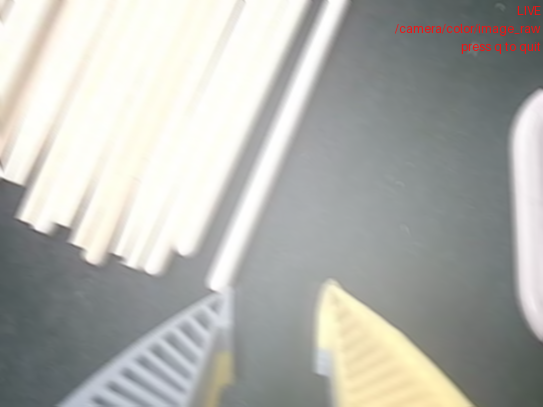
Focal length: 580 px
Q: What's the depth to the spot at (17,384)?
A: I'd estimate 0.146 metres.
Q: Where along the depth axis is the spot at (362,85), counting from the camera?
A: It's 0.158 metres away.
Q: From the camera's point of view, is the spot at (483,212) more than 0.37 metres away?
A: Nope
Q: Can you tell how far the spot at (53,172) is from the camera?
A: Around 0.156 metres.
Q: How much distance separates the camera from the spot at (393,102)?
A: The depth is 0.156 metres.
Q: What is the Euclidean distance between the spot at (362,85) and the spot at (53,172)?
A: Somewhere around 0.086 metres.
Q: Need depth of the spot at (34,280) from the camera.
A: About 0.152 metres.
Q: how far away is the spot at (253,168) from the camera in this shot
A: Close to 0.154 metres.
